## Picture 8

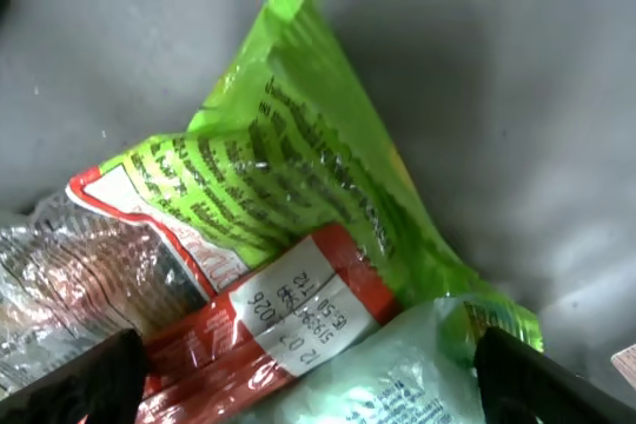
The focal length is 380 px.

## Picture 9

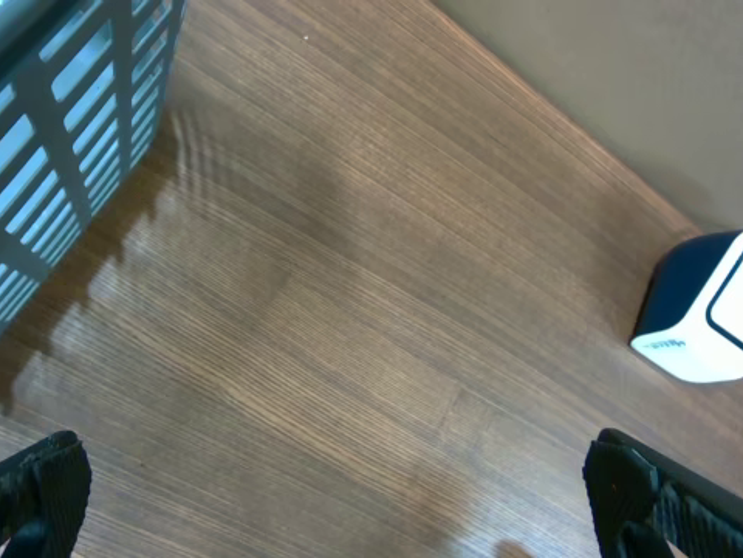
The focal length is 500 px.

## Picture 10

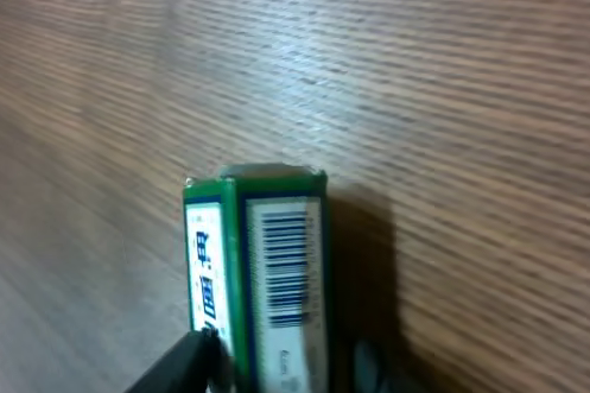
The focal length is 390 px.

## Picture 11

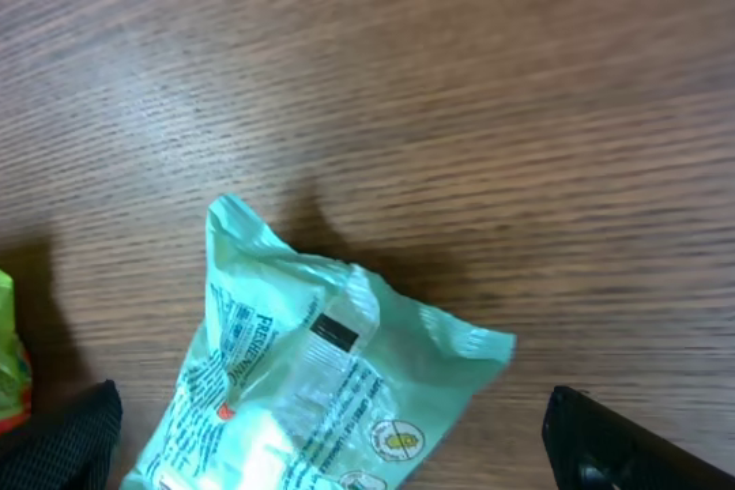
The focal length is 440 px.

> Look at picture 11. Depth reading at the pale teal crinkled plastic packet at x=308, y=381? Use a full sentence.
The estimated depth of the pale teal crinkled plastic packet at x=308, y=381 from the camera is 99 mm.
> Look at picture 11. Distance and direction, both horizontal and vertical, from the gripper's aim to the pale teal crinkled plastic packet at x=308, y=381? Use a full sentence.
Centering the claw on the pale teal crinkled plastic packet at x=308, y=381 means moving it 5 mm to the left and 2 mm up.
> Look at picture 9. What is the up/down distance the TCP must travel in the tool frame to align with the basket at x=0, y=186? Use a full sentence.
To bring the jaws onto the basket at x=0, y=186 vertically in the wrist view, the gripper should travel 31 mm up.
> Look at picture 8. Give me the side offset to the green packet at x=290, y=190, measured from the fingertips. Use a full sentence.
To line the gripper up with the green packet at x=290, y=190, it needs to move 4 mm to the left.
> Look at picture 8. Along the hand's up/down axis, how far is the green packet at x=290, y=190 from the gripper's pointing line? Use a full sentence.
From the hand camera's perspective, the green packet at x=290, y=190 is offset from the gripper centerline by 43 mm up.
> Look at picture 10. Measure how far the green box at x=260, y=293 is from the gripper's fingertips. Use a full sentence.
The green box at x=260, y=293 lies roughly 27 mm from the fingertips.
